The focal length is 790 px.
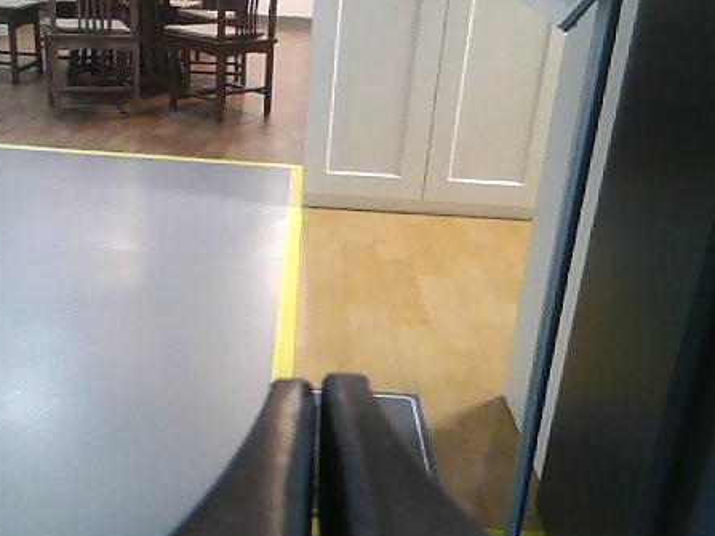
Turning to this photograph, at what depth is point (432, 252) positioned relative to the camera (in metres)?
2.84

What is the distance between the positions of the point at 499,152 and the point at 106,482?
209.5 cm

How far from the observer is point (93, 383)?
189.8 centimetres

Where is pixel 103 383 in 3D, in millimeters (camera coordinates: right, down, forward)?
(-616, 279, 1901)

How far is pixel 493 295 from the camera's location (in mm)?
2528

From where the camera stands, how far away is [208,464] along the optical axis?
64.85 inches

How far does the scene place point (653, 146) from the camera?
1121 millimetres

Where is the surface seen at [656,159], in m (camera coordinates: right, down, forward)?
(0.410, -0.150, 1.112)

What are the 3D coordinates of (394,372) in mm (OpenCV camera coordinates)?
(95, 268, 2055)

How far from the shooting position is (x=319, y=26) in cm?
289.8

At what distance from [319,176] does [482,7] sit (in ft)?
2.94

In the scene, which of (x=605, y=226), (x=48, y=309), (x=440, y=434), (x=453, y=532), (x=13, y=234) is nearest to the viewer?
(x=453, y=532)

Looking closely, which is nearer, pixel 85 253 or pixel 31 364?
pixel 31 364

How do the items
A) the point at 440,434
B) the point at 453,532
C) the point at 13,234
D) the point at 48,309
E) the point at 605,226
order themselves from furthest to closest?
the point at 13,234 → the point at 48,309 → the point at 440,434 → the point at 605,226 → the point at 453,532

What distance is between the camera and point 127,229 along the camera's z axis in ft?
9.24

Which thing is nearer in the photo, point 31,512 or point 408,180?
point 31,512

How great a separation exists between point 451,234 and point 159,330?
4.187 feet

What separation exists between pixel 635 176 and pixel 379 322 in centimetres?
121.5

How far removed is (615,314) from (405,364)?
928 millimetres

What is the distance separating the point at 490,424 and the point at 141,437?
79.1cm

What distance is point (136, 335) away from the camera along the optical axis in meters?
2.12

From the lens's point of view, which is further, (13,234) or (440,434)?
(13,234)

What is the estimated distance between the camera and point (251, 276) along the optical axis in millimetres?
2524
